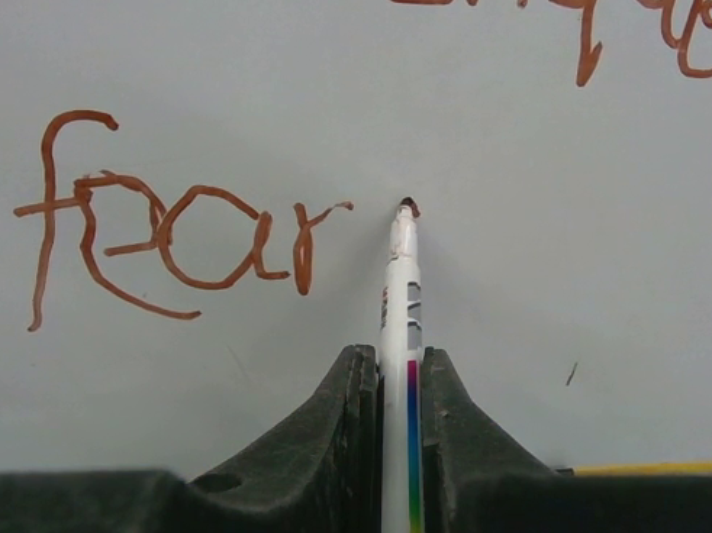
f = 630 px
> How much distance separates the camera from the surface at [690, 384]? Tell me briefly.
About 0.236m.
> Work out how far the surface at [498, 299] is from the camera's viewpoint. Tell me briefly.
The depth is 0.215m.
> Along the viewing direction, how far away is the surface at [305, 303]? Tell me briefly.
0.215m.
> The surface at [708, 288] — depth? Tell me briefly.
Its depth is about 0.215m.
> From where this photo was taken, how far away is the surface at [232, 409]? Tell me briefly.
About 0.235m from the camera.
